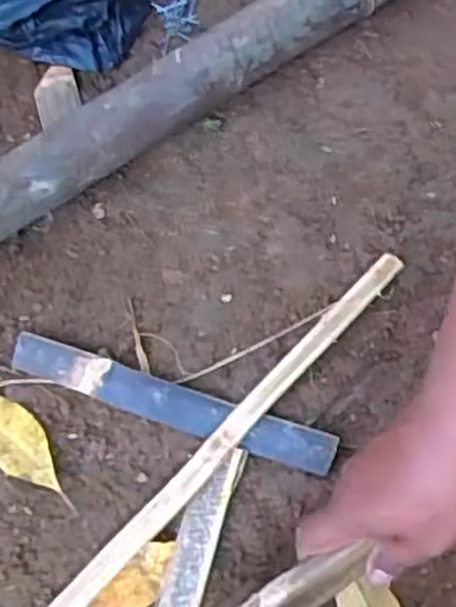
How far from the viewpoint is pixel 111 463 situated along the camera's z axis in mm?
593

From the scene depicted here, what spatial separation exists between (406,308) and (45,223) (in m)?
0.294

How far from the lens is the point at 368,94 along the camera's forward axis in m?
0.654

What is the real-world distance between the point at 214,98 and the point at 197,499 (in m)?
0.307

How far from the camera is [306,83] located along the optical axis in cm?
66.7

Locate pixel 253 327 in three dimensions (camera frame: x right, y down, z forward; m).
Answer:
(0.020, 0.018, 0.606)

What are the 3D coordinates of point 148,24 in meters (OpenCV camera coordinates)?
(-0.068, -0.244, 0.693)

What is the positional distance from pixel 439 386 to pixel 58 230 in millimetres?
359

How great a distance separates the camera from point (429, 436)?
417 mm

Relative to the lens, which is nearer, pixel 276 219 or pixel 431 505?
pixel 431 505

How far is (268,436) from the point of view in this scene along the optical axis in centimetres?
57.5

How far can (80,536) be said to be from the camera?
572 millimetres

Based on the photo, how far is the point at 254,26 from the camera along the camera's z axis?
2.014 feet

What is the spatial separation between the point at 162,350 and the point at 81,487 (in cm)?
11.2

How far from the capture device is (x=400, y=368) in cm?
58.9

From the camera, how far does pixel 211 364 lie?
59.8cm

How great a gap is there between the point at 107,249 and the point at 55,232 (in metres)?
0.046

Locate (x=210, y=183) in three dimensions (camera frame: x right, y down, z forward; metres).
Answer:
(-0.013, -0.097, 0.643)

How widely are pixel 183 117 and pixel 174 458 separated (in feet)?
0.856
